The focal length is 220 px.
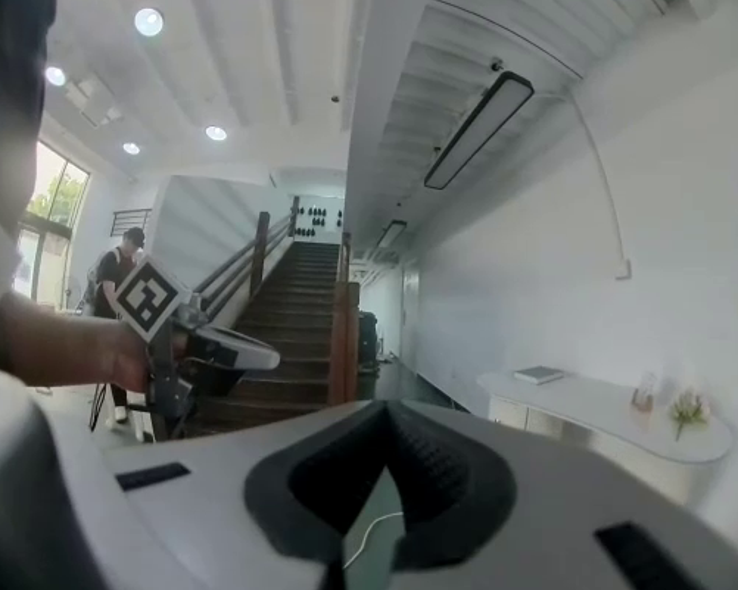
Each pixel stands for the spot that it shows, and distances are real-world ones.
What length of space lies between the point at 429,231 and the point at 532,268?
234.0cm

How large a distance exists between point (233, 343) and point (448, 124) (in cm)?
213.5

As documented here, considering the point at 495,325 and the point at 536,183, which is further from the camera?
the point at 495,325

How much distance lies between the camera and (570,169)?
100.4 centimetres

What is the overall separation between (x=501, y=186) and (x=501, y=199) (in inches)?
5.32

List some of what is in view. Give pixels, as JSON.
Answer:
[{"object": "table", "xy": [597, 409]}]

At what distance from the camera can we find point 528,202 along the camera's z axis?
1428 mm

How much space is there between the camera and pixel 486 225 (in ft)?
6.547

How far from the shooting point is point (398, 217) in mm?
3546

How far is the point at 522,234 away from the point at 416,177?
1427mm

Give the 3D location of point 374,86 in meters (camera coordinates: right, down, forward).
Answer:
(0.018, -1.224, 1.011)

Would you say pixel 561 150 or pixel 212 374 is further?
pixel 561 150

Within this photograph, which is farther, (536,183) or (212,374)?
(536,183)

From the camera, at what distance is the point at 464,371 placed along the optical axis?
7.376ft

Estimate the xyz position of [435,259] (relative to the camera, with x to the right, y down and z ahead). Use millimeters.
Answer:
(1007, -539, 3268)

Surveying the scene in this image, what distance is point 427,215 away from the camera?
11.177ft

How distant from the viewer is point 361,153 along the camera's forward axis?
170.8 centimetres

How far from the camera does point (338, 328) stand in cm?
147.5
